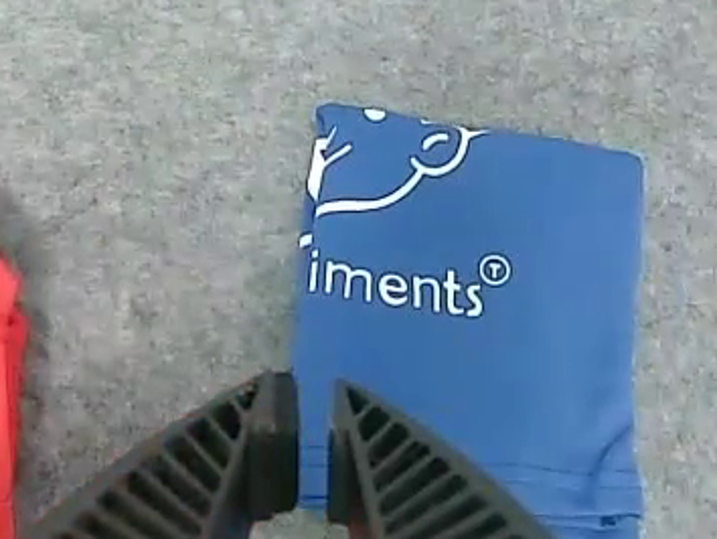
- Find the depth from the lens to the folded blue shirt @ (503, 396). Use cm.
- about 35.3 centimeters
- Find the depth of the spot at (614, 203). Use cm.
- about 38.9 centimeters
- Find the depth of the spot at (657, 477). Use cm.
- about 38.1 centimeters
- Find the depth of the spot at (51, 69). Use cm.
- about 38.5 centimeters
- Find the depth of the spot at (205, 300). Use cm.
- about 36.6 centimeters
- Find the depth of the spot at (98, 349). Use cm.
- about 35.2 centimeters
